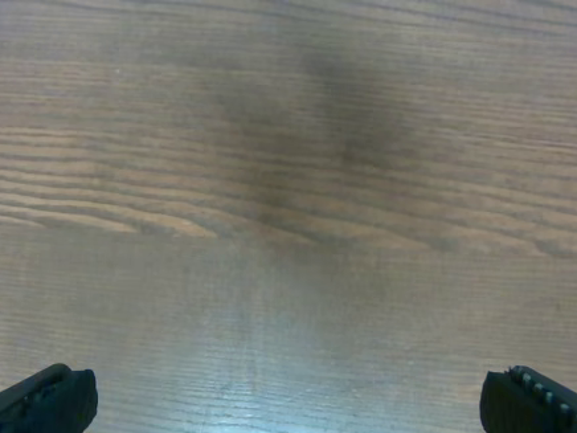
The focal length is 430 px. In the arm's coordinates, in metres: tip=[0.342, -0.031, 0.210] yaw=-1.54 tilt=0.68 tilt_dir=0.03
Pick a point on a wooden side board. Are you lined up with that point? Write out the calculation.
Wooden side board: pixel (290, 359)
Where the gripper would land if lowered straight down: (288, 354)
Offset right in the image ≈ 0.001 m
Offset up in the image ≈ -0.003 m
Image right, in the arm's axes = (cos(yaw), sin(yaw)) = (cos(-1.54), sin(-1.54)) = (0.031, -1.000)
Image up, in the arm's axes = (-sin(yaw), cos(yaw)) = (1.000, 0.031)
Move = offset right · image right + offset up · image up = 0.001 · (0.031, -1.000) + (-0.003) · (1.000, 0.031) = (-0.003, -0.001) m
New position = tip + move = (0.342, -0.031) + (-0.003, -0.001) = (0.339, -0.032) m
Length of the move = √((-0.003)² + (-0.001)²) = 0.003 m
Lined up (within 0.02 m)? 0.003 < 0.02, so yes
